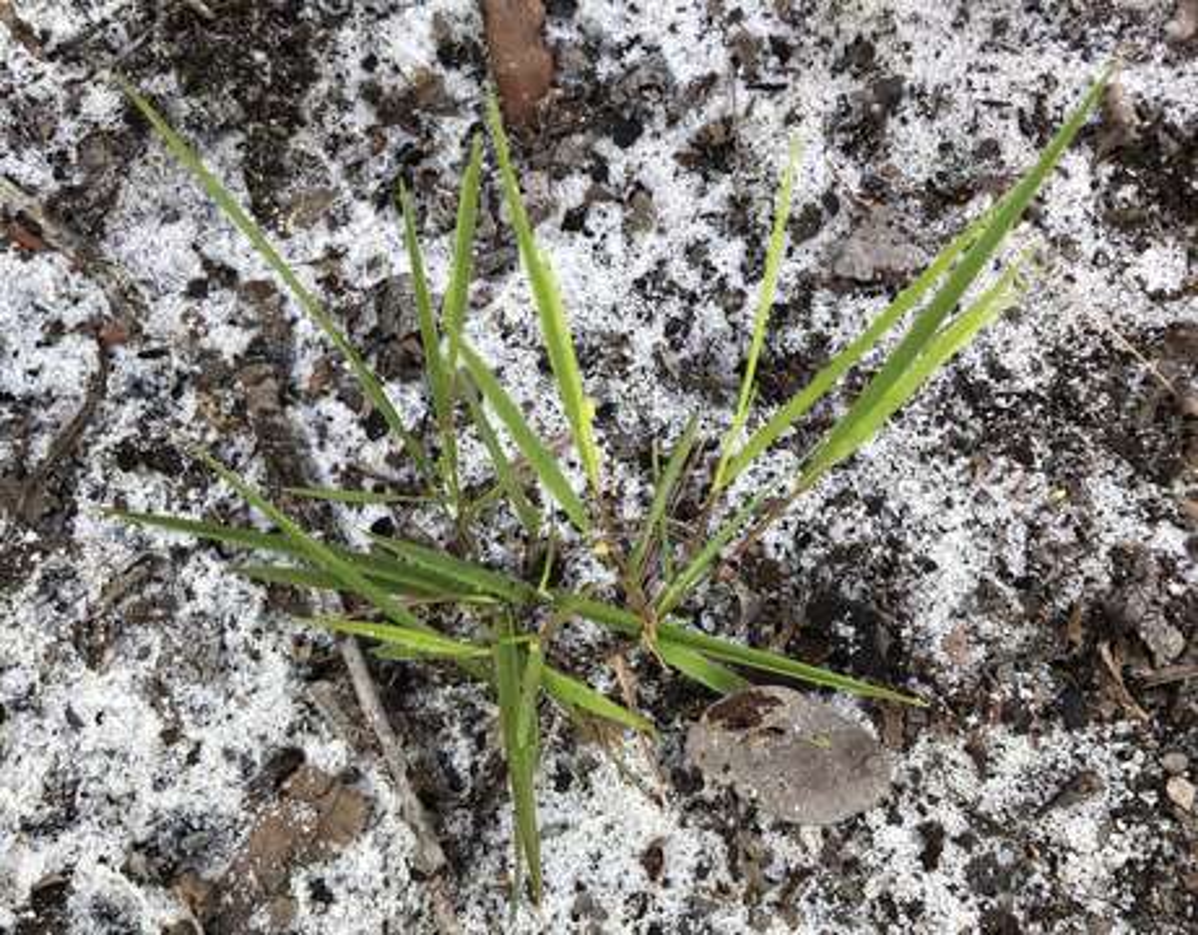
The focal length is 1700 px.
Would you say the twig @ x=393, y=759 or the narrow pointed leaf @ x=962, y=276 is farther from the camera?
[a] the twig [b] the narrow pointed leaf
[a]
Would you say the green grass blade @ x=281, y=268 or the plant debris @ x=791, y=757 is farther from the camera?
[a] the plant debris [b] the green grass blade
[a]
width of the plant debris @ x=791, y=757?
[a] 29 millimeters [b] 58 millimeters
[a]
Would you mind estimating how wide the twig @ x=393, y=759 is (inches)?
0.2 inches
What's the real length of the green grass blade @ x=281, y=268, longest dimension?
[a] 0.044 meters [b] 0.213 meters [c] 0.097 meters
[c]
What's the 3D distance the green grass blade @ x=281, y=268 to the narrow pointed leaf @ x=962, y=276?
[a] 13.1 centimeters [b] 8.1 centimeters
[a]
